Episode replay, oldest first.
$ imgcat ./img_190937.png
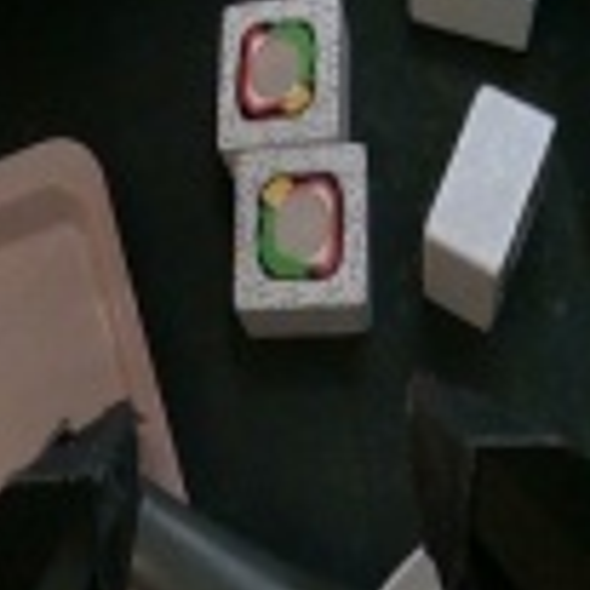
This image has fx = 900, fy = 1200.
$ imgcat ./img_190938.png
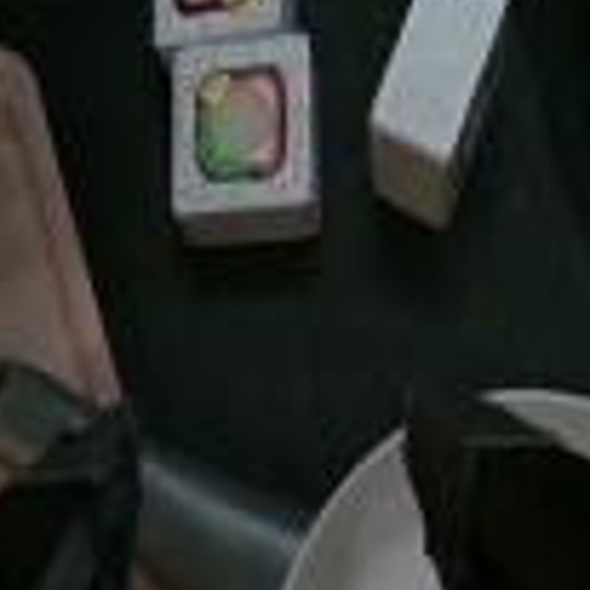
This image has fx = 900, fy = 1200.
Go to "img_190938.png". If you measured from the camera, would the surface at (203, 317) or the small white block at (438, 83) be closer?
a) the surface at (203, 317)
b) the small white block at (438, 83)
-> b) the small white block at (438, 83)
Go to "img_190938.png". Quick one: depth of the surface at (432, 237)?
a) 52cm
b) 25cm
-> b) 25cm
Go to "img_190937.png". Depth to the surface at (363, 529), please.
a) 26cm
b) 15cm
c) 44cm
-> a) 26cm
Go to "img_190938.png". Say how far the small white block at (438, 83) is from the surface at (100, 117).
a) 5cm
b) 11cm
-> b) 11cm
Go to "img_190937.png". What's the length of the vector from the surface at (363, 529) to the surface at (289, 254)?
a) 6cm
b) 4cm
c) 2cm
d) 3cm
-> a) 6cm
